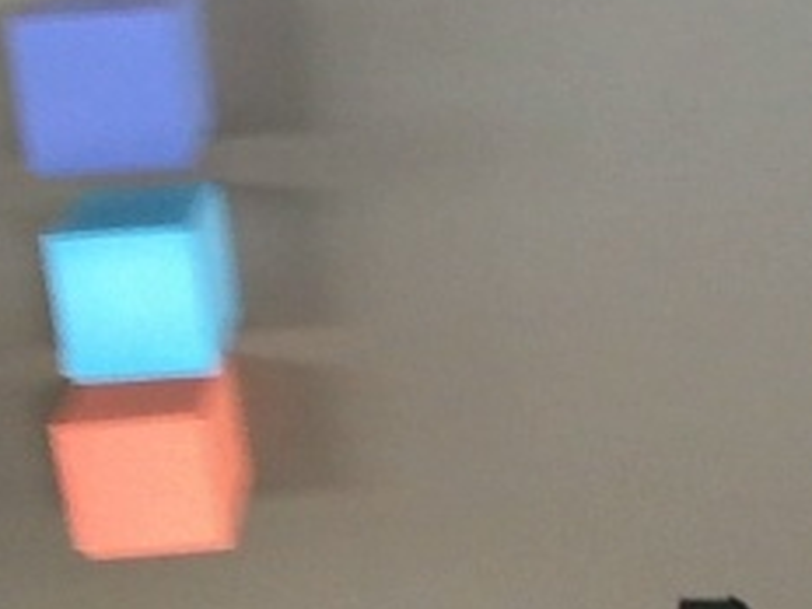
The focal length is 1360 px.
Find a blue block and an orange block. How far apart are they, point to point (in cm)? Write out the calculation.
Blue block: pixel (138, 264), depth ≈ 53.6 cm
Orange block: pixel (155, 456), depth ≈ 55.4 cm
Difference in the image plane ≈ 8.1 cm
Depth difference = 55.4 - 53.6 = 1.8 cm
Total distance = √(difference in the image plane² + depth difference²) = √(8.1² + 1.8²) = 8.3 cm
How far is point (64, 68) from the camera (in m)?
0.508
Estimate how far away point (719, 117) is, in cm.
56.1
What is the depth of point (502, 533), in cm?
62.4
